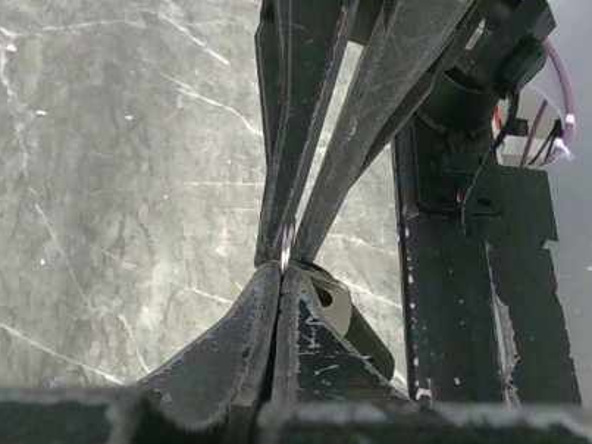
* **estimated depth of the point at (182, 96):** 51.9 cm
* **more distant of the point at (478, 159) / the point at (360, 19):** The point at (478, 159)
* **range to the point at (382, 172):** 50.4 cm
